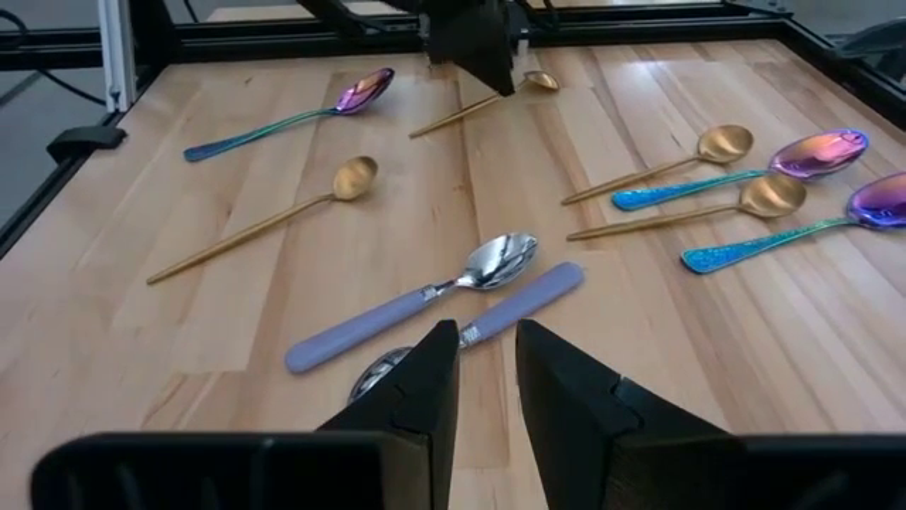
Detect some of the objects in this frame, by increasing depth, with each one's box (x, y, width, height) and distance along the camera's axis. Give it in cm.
- purple handled spoon: [285, 232, 253, 142], 28.7 cm
- purple handled spoon: [348, 262, 237, 142], 29.1 cm
- iridescent blue handled spoon: [681, 173, 225, 100], 31.7 cm
- gold spoon: [566, 174, 241, 67], 33.0 cm
- iridescent blue handled spoon: [612, 129, 257, 82], 34.7 cm
- gold spoon: [147, 156, 231, 129], 35.2 cm
- gold spoon: [561, 125, 194, 80], 37.8 cm
- iridescent blue handled spoon: [184, 68, 211, 94], 44.3 cm
- gold spoon: [409, 71, 152, 68], 46.9 cm

